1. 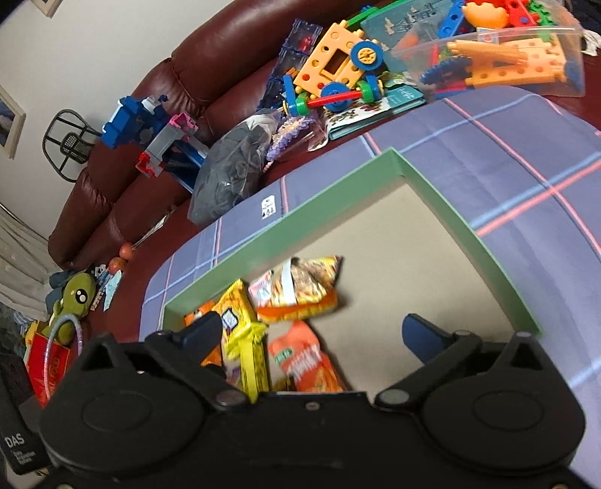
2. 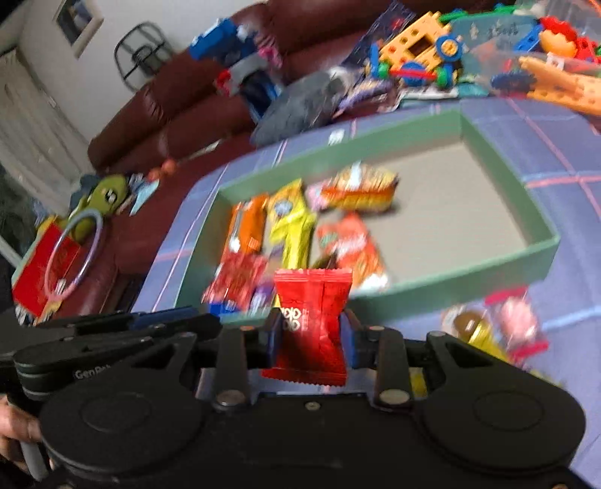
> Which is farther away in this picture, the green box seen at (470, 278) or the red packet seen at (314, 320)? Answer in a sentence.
Looking at the green box seen at (470, 278) and the red packet seen at (314, 320), the one further back is the green box.
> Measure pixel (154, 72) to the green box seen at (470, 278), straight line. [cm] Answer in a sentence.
The distance of pixel (154, 72) from the green box seen at (470, 278) is about 163.1 centimeters.
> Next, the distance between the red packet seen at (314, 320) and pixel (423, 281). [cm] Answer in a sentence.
Measured point to point, the red packet seen at (314, 320) and pixel (423, 281) are 9.2 centimeters apart.
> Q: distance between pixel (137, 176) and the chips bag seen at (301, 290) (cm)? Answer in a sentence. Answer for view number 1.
The real-world distance between pixel (137, 176) and the chips bag seen at (301, 290) is approximately 112.7 centimeters.
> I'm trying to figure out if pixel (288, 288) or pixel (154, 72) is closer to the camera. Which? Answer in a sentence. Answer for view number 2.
Of pixel (288, 288) and pixel (154, 72), the one in front from the camera's view is pixel (288, 288).
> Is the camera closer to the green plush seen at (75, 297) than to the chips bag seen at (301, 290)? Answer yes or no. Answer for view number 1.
No
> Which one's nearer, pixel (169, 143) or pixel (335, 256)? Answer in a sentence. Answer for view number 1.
Of pixel (169, 143) and pixel (335, 256), the one in front from the camera's view is pixel (335, 256).
